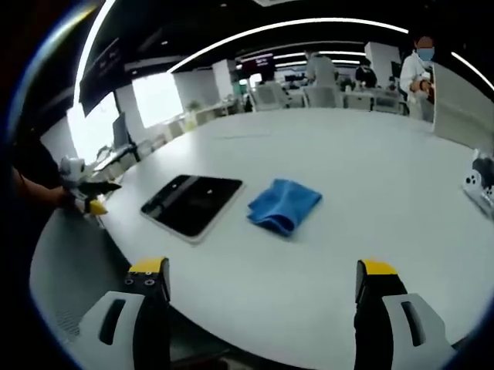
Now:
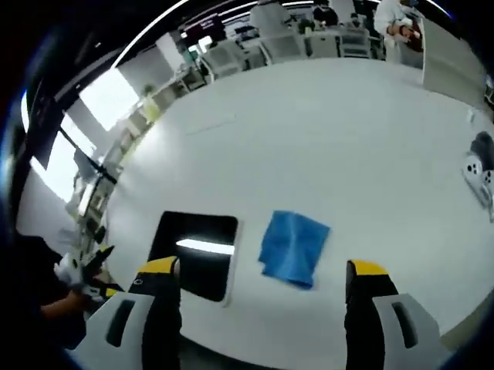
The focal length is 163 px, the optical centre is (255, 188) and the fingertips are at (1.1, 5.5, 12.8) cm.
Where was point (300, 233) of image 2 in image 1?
[292, 192]
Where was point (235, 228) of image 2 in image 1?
[237, 187]
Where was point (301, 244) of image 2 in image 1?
[292, 202]
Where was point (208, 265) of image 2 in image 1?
[198, 208]
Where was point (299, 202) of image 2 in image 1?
[299, 180]
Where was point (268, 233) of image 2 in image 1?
[264, 191]
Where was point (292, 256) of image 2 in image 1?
[280, 205]
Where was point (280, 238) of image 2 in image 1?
[273, 194]
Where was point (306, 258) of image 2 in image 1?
[294, 214]
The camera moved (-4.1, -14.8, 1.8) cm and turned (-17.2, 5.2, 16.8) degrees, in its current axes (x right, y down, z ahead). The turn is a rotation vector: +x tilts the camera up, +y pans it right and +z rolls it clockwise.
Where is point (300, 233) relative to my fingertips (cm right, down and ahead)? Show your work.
Match in image 1: (292, 192)
Lens distortion: small
Without the rotation = (292, 192) rotated by (17.2, -5.2, -16.8) degrees = (270, 134)
Shift in y = 134 - 233 = -99 px
Pixels from centre = 134 - 188 = -54 px
Depth = (focal length * move down - pixels from centre * move ahead) / shift = (163 * (-14.8) - (-54) * 1.8) / (-99) = (-2412.4 - (-97.2)) / (-99) = -2315.2 / (-99) = 23.4 cm
Right of the camera ~ 6.8 cm
Down from the camera ~ 6.8 cm
From the fingertips = (right, down, depth) - fingertips = (6.8, 6.8, 23.4) - (1.1, 5.5, 12.8) = (5.7, 1.3, 10.6) cm
Would the fingertips close on that exact spot? no
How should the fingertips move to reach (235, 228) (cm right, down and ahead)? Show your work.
Match in image 1: (237, 187)
Lens distortion: small
Without the rotation = (237, 187) rotated by (17.2, -5.2, -16.8) degrees = (214, 145)
Shift in y = 145 - 228 = -83 px
Pixels from centre = 145 - 188 = -43 px
Depth = (focal length * move down - pixels from centre * move ahead) / shift = (163 * (-14.8) - (-43) * 1.8) / (-83) = (-2412.4 - (-77.4)) / (-83) = -2335 / (-83) = 28.1 cm
Right of the camera ~ -3.7 cm
Down from the camera ~ 7.0 cm
From the fingertips = (right, down, depth) - fingertips = (-3.7, 7.0, 28.1) - (1.1, 5.5, 12.8) = (-4.8, 1.5, 15.3) cm
Would the fingertips close on that exact spot? no
